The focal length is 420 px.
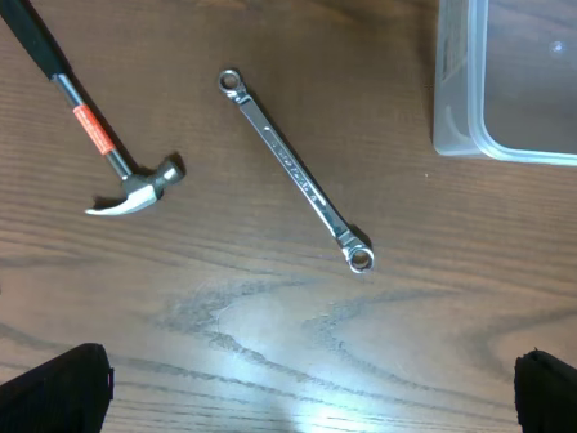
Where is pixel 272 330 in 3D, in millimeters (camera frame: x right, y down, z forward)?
(-11, 80, 295)

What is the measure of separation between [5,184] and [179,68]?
0.143 meters

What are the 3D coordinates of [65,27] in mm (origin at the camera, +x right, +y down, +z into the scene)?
(-151, -128, 293)

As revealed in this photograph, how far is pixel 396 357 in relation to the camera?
0.962ft

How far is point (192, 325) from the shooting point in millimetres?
296

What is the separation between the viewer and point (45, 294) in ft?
0.979

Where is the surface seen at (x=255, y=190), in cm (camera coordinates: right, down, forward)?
(-2.2, -1.8, 29.3)

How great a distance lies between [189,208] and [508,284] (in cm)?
23.2

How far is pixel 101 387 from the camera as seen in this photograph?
0.312ft

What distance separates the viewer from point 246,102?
0.940 feet

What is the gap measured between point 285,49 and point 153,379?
248 mm

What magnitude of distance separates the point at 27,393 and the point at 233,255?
0.728ft

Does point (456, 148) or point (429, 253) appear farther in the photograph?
point (429, 253)

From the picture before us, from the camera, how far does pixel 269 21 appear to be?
290mm

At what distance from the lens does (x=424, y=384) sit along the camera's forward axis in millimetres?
293

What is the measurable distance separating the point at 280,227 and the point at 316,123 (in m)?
0.077

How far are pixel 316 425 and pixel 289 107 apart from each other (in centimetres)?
22.6

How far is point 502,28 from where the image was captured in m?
0.286

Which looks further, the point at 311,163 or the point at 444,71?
the point at 311,163

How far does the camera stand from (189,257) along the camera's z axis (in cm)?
29.5
